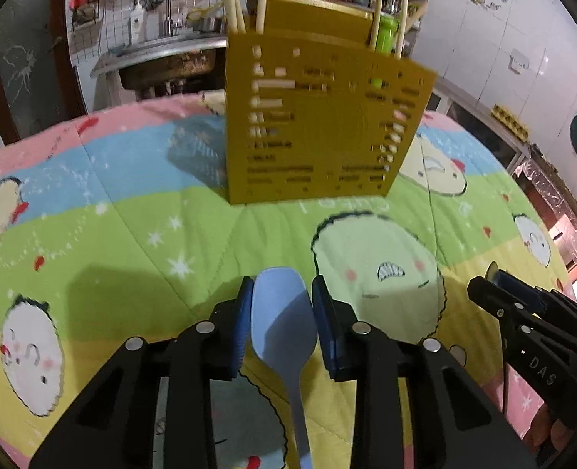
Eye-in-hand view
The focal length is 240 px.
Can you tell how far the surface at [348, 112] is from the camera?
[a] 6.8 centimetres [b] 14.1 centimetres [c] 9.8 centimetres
[b]
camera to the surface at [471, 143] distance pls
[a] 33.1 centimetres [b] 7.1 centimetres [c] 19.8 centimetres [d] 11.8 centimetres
[a]
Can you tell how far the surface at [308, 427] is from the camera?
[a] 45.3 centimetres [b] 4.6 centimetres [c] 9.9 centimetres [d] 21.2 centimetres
[c]
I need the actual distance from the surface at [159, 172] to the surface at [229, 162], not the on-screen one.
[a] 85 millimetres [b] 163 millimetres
[a]
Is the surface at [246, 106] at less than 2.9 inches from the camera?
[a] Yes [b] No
[b]
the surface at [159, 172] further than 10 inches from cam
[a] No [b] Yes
[a]
